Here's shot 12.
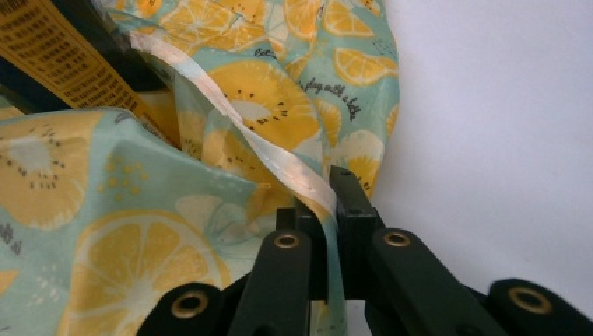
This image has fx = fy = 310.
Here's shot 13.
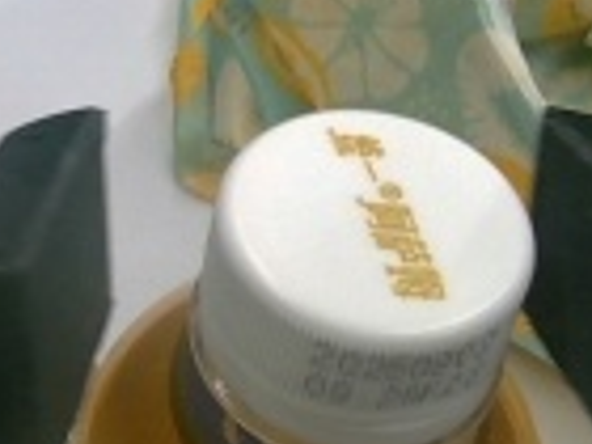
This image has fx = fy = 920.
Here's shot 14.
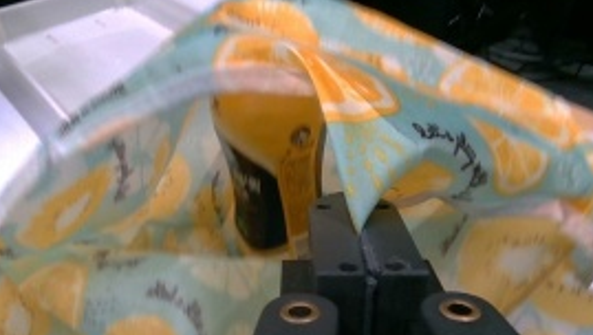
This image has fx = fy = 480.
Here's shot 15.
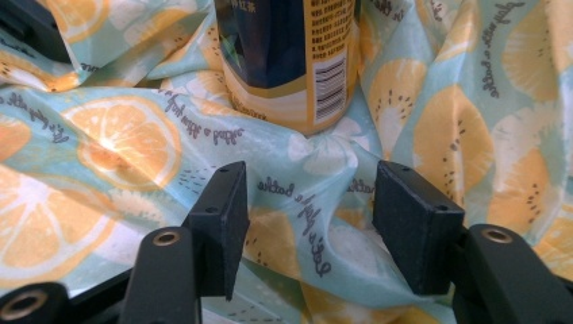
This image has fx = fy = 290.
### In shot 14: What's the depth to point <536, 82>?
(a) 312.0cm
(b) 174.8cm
b

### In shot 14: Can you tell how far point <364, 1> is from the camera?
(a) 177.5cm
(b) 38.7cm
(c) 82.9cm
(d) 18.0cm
a

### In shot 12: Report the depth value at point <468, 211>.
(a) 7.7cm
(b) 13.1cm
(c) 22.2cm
b

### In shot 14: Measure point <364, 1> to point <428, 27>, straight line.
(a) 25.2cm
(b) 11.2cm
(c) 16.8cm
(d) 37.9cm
a

